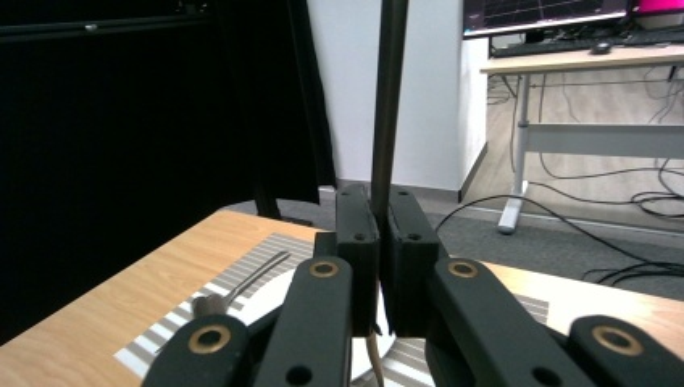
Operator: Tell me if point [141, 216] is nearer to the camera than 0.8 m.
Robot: no
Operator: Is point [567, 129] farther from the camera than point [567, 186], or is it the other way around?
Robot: point [567, 186]
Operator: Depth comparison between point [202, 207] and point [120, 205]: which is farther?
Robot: point [202, 207]
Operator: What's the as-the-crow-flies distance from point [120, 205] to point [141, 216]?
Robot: 0.09 m
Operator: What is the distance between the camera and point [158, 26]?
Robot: 1.22 m
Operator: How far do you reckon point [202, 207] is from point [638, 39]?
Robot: 1.72 m
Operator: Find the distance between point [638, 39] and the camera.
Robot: 1.20 m
